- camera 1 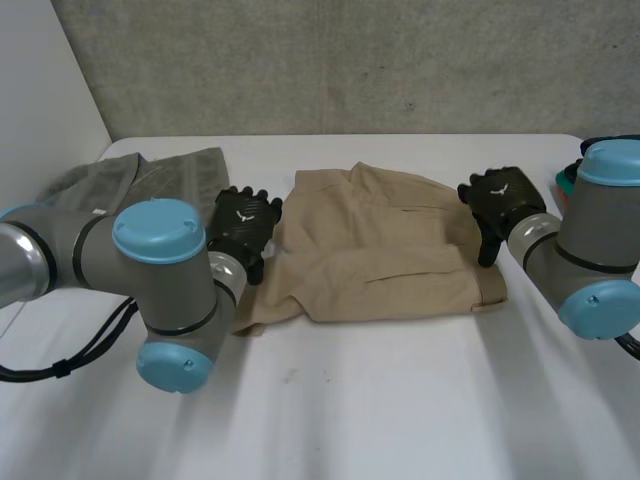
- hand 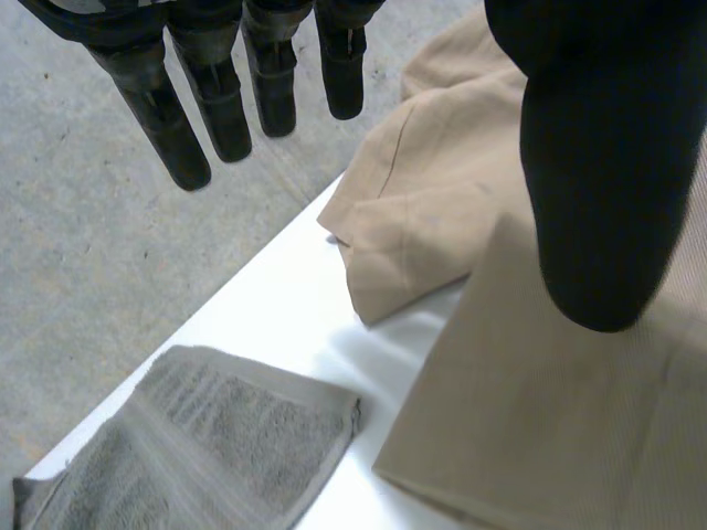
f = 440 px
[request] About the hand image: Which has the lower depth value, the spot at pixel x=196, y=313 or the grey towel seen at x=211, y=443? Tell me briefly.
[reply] Looks like the grey towel seen at x=211, y=443.
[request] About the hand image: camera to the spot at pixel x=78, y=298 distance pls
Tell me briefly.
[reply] Approximately 21.3 inches.
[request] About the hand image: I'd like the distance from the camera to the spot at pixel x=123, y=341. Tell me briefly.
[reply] 22.4 inches or so.
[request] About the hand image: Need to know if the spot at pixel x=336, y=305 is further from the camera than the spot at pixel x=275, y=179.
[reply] no
